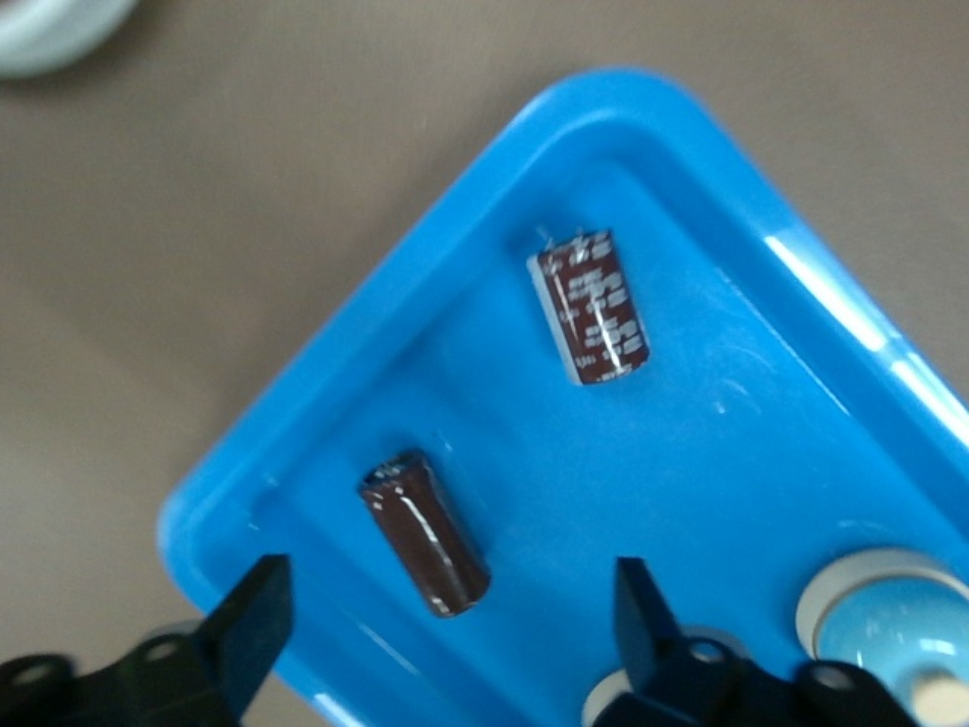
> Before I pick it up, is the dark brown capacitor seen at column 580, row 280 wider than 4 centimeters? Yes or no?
no
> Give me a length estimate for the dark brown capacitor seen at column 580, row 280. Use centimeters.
4.6
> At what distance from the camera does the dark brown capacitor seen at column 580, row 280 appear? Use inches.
7.2
